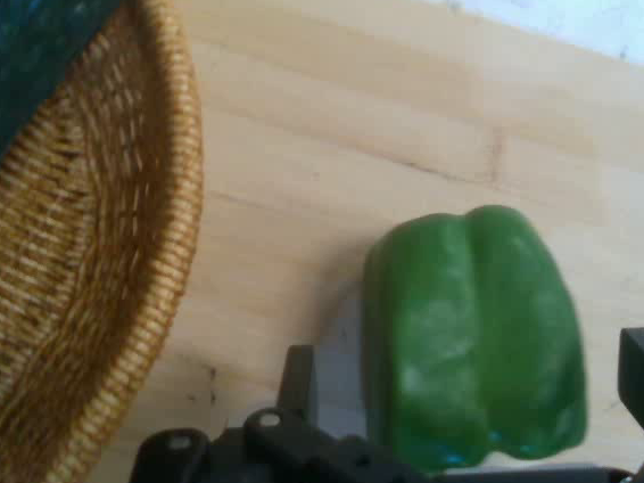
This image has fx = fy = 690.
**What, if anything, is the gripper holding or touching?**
A green bell pepper is positioned between the gripper's black jaws, but it is not clear whether they are touching it.

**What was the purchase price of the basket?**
The purchase price of the basket cannot be determined from the photo.

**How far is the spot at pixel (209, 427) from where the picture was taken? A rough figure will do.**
24 cm

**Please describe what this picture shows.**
The picture shows a green bell pepper near the black parts of a gripper, above a light wooden surface with part of a woven basket on the left.

